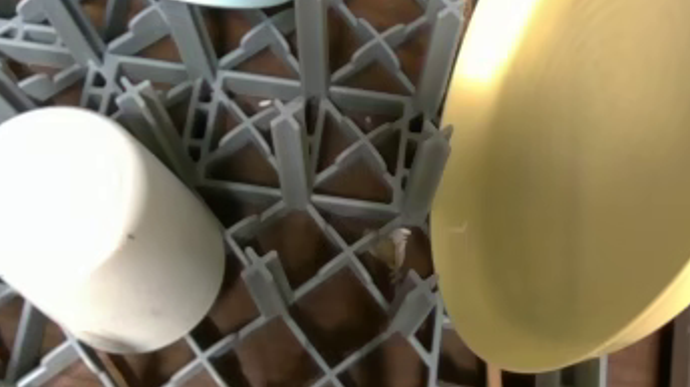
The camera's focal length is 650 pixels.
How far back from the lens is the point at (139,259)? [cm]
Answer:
approximately 20.7 centimetres
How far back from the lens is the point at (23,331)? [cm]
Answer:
approximately 28.1 centimetres
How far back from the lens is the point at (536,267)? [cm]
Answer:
approximately 22.6 centimetres
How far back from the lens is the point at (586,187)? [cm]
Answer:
approximately 21.5 centimetres
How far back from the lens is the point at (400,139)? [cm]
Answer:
approximately 31.0 centimetres
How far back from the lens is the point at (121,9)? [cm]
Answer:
approximately 33.9 centimetres
